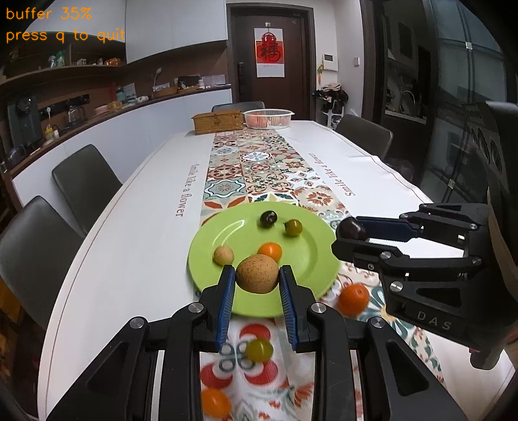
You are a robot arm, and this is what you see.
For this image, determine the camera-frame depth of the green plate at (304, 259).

28.1 cm, roughly.

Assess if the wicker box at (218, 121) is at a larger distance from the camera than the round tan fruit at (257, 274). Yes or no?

yes

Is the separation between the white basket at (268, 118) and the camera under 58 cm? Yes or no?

no

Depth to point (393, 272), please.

Roughly 9.0 cm from the viewpoint.

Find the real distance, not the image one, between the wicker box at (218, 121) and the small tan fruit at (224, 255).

About 86.4 cm.

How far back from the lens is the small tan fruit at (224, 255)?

It's roughly 26.8 cm from the lens.

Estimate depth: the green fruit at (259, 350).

The camera is 16.9 cm from the green fruit at (259, 350).

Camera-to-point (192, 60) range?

Estimated at 152.4 cm.

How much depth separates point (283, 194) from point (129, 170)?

Approximately 87.1 cm.

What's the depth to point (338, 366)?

I'd say 4.6 cm.

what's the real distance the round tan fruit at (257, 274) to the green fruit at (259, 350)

Estimated: 11.1 cm.

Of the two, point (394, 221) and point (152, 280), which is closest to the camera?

Point (394, 221) is closer to the camera.

